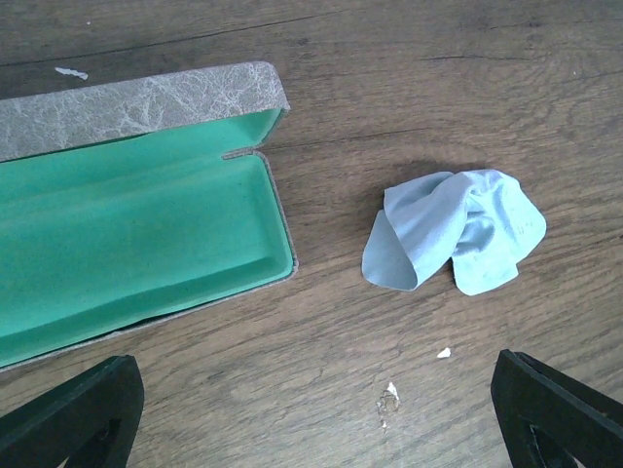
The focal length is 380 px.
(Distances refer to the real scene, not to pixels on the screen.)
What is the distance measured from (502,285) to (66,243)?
237 millimetres

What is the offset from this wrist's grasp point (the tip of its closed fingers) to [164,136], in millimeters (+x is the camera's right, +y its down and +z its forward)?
(-51, -68, 32)

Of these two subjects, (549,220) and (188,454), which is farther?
(549,220)

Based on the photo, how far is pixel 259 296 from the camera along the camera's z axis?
0.195 meters

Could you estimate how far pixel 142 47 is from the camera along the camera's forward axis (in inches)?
7.86

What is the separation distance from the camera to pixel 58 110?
10.7 centimetres

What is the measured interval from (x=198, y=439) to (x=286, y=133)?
0.530ft

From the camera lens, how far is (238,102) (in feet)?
0.395

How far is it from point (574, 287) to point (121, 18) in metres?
0.308

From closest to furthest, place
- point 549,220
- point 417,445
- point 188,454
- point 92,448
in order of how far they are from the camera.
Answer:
point 92,448 < point 188,454 < point 417,445 < point 549,220

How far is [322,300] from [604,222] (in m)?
0.201

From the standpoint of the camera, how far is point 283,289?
0.199m

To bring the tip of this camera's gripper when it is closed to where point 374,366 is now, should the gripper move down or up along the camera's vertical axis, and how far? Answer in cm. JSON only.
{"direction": "down", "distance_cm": 3.4}

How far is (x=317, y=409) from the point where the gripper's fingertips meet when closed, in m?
0.113

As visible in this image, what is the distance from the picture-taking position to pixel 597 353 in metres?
0.238

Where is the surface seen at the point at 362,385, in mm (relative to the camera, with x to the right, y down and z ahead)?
(25, 78, 201)

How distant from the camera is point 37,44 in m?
0.188

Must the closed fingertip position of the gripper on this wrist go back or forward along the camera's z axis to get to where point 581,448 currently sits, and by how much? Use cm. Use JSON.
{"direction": "back", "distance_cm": 3.1}

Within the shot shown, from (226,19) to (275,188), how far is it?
0.105m

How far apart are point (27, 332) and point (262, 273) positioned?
10.7 centimetres

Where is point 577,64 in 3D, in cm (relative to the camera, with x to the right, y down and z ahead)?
(18.5, -12.2, 26.6)

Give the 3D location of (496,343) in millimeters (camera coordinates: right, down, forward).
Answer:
(107, 62, 223)

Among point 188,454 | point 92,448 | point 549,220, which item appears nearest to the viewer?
point 92,448

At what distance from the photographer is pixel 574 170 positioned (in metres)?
0.253

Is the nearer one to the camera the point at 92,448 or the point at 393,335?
the point at 92,448

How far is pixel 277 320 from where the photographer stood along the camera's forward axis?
0.643 ft
